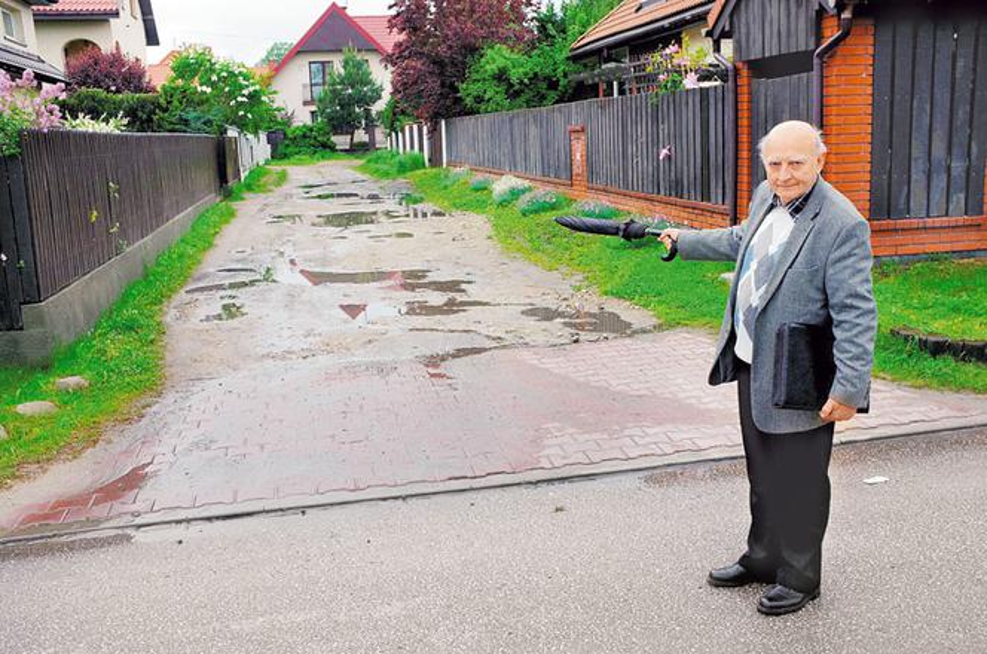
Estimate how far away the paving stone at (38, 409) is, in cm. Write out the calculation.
Endpoints: (14, 410), (56, 406)
True size ≈ 29.4 cm
Size in pixels = √((56 - 14)² + (410 - 406)²) = 42 px
Focal length ≈ 960 px
Depth = focal length · true size / size in pixels = 960 · 29.4 / 42 = 672.0 cm
